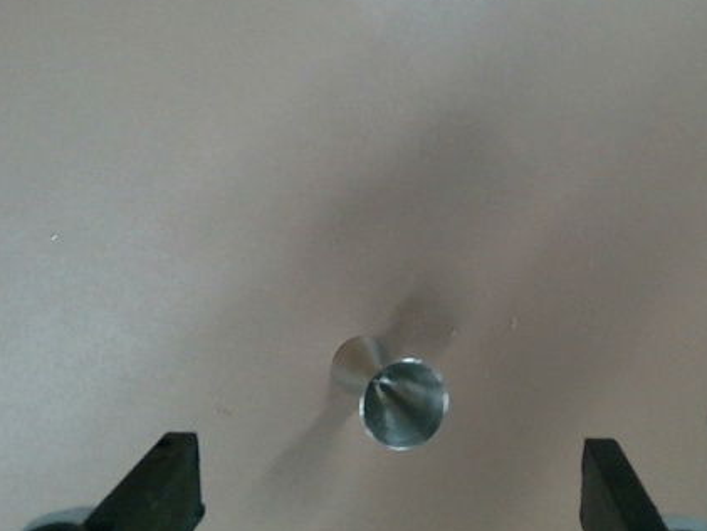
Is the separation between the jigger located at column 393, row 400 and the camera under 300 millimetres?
No.

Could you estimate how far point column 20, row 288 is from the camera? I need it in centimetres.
42.3 centimetres.

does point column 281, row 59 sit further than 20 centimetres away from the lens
Yes.

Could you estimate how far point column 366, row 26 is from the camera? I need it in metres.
0.461 metres.

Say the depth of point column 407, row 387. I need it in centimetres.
36.7 centimetres.

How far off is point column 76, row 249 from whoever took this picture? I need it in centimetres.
42.9 centimetres.

